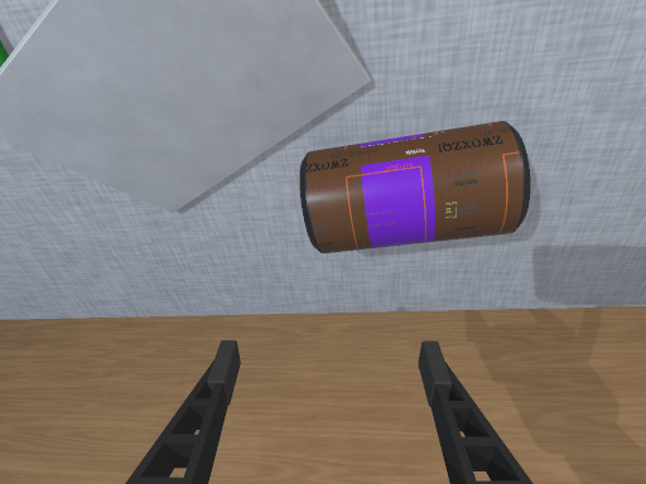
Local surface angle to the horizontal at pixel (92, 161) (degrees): 26
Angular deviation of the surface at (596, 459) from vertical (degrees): 0
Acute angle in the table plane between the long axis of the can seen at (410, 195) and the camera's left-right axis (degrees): 11
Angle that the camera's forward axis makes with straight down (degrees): 40
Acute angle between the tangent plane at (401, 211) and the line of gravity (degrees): 75
